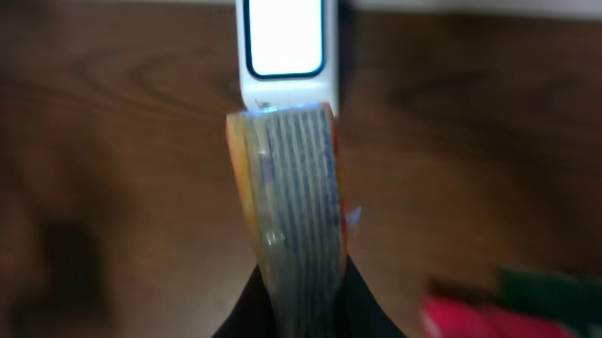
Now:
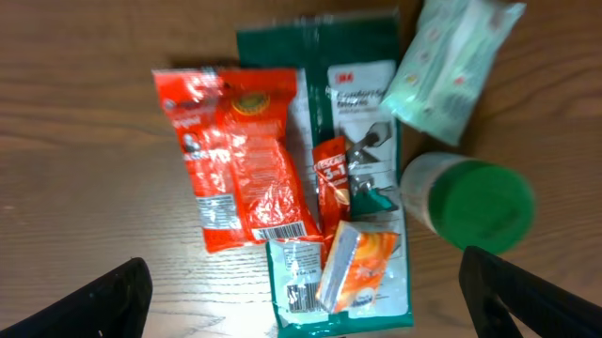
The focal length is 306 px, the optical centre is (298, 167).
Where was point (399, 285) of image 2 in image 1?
out of view
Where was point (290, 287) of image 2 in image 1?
out of view
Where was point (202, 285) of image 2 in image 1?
out of view
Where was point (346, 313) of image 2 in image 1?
out of view
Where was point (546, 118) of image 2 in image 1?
out of view
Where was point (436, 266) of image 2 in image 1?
out of view
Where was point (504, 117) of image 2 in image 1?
out of view
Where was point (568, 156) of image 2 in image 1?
out of view
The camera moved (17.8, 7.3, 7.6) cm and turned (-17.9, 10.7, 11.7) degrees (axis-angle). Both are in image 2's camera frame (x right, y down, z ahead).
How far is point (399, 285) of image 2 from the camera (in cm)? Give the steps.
In image 1: out of view, so can't triangulate
Estimated depth ≈ 29.6 cm
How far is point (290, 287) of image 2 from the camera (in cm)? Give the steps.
In image 1: out of view, so can't triangulate
Estimated depth ≈ 29.0 cm
